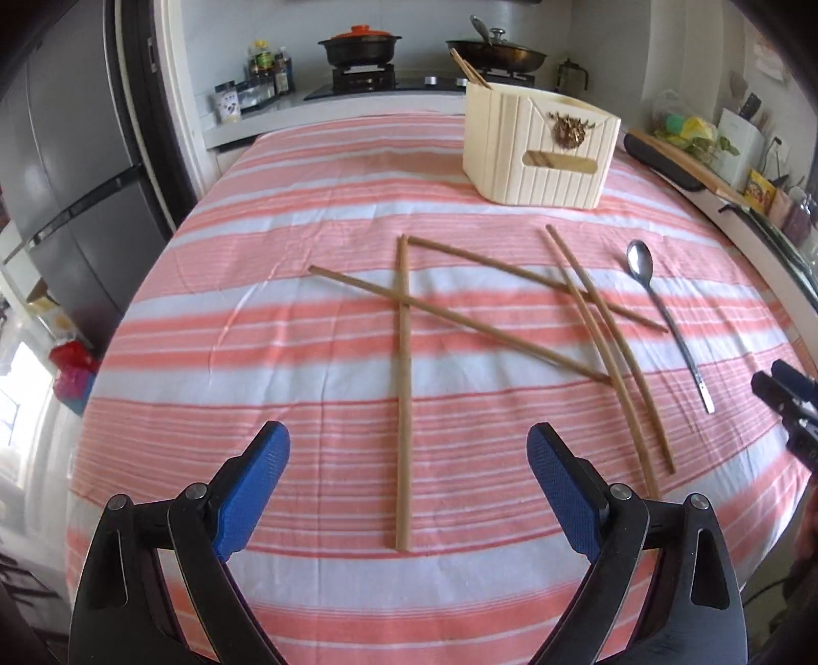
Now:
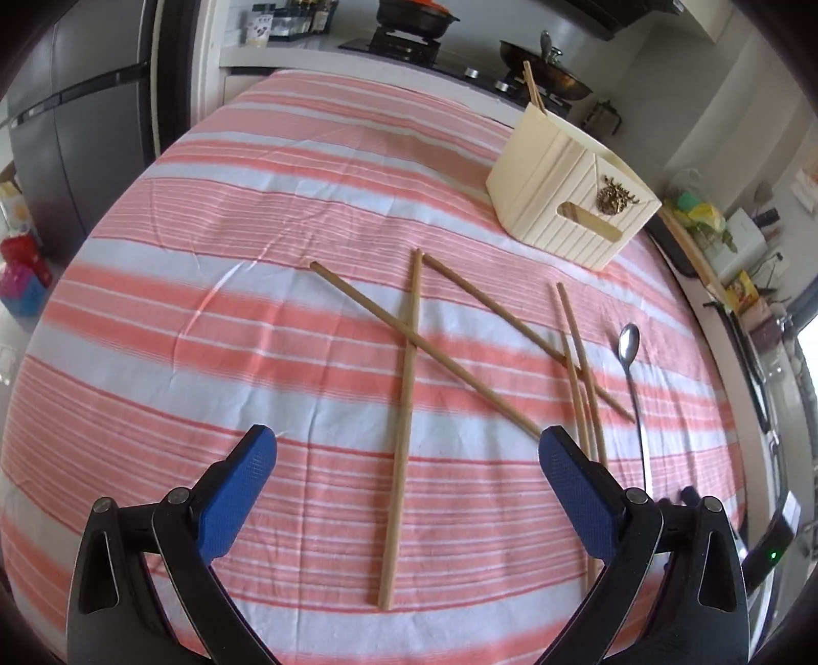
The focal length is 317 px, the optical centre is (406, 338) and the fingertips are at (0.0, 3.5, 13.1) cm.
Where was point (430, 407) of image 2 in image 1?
[431, 354]
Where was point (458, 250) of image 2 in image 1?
[442, 226]
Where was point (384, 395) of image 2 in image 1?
[385, 351]
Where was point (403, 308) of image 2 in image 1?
[395, 281]
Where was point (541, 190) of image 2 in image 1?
[500, 150]
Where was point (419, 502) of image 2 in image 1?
[431, 438]
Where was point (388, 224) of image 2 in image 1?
[374, 225]
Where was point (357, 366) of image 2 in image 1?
[358, 334]
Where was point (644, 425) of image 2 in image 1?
[682, 335]
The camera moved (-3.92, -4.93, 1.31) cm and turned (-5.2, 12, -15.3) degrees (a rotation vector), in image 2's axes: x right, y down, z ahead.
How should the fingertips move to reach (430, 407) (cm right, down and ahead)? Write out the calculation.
Match in image 1: (431, 354)
Lens distortion: small
Without the rotation = (431, 354) rotated by (5.2, -12, 15.3) degrees = (364, 323)
Shift in y = 323 − 407 = -84 px
Pixels from centre = 323 − 338 = -15 px
Depth = (focal length × move down − pixels from centre × move ahead) / shift = (317 × (-4.93) − (-15) × 1.31) / (-84) = (-1562.81 − (-19.65)) / (-84) = -1543.16 / (-84) = 18.4 cm
Right of the camera = (x − centre x) × depth / focal length = (430 − 406) × 18.4 / 317 = 1.4 cm
Down from the camera = (y − centre y) × depth / focal length = (407 − 338) × 18.4 / 317 = 4.0 cm
From the fingertips = (right, down, depth) − fingertips = (1.4, 4.0, 18.4) − (0.0, 3.5, 13.1) = (1.4, 0.5, 5.3) cm
Between the fingers? no
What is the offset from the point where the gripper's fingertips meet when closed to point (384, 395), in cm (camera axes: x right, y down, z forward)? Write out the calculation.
Match in image 1: (385, 351)
Lens distortion: small
Without the rotation = (385, 351) rotated by (5.2, -12, 15.3) degrees = (318, 307)
Shift in y = 307 − 395 = -88 px
Pixels from centre = 307 − 338 = -31 px
Depth = (focal length × move down − pixels from centre × move ahead) / shift = (317 × (-4.93) − (-31) × 1.31) / (-88) = (-1562.81 − (-40.61)) / (-88) = -1522.2 / (-88) = 17.3 cm
Right of the camera = (x − centre x) × depth / focal length = (384 − 406) × 17.3 / 317 = -1.2 cm
Down from the camera = (y − centre y) × depth / focal length = (395 − 338) × 17.3 / 317 = 3.1 cm
From the fingertips = (right, down, depth) − fingertips = (-1.2, 3.1, 17.3) − (0.0, 3.5, 13.1) = (-1.2, -0.4, 4.2) cm
Between the fingers? no
